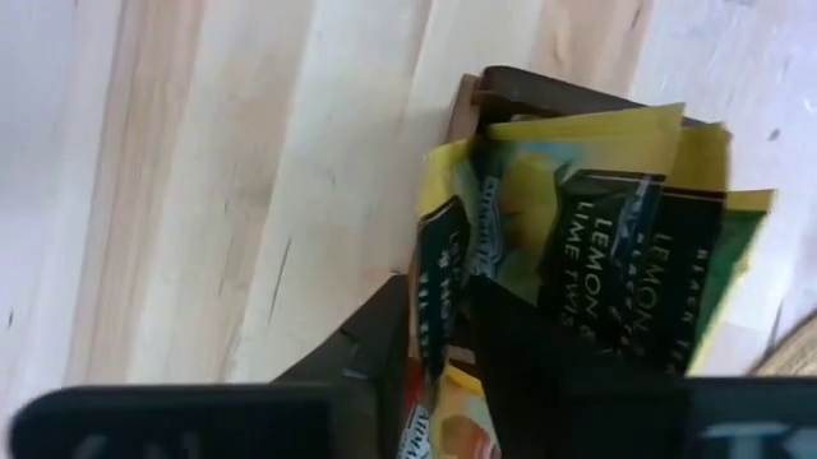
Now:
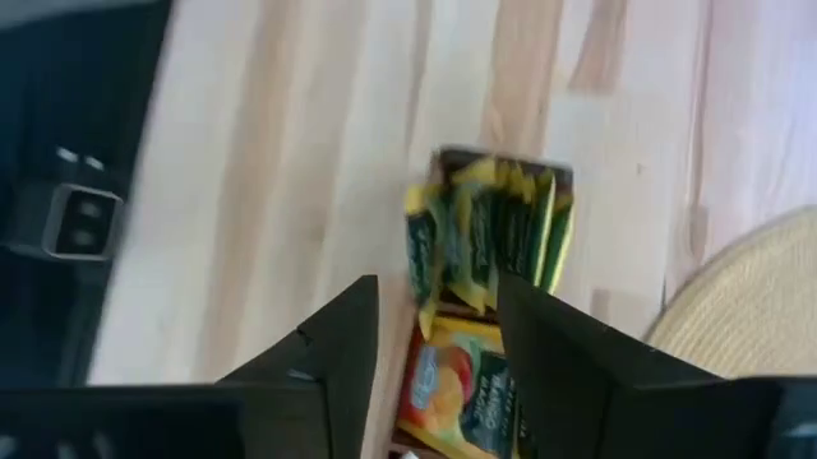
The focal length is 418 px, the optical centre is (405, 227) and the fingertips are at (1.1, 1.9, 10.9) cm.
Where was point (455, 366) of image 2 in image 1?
[463, 450]
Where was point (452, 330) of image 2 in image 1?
[467, 391]
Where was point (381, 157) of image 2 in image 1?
[368, 74]
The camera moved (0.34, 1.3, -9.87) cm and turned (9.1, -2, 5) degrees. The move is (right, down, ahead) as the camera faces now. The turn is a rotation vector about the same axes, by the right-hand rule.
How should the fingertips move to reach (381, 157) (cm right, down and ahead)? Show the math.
Same point in image 1: (368, 74)
Lens distortion: small
Corrected for the turn = (368, 74) rotated by (-9.1, 2, -5) degrees = (374, 149)
Parallax in y = 149 - 157 = -8 px, too small to triangulate
Estimated depth ≈ 27.7 cm
Right of the camera = (x - centre x) * depth / focal length = (381 - 405) * 27.7 / 418 = -1.6 cm
Down from the camera = (y - centre y) * depth / focal length = (157 - 227) * 27.7 / 418 = -4.6 cm
From the fingertips = (right, down, depth) - fingertips = (-1.6, -4.6, 27.7) - (1.1, 1.9, 10.9) = (-2.7, -6.5, 16.8) cm
Is that point where the fingertips would close? no
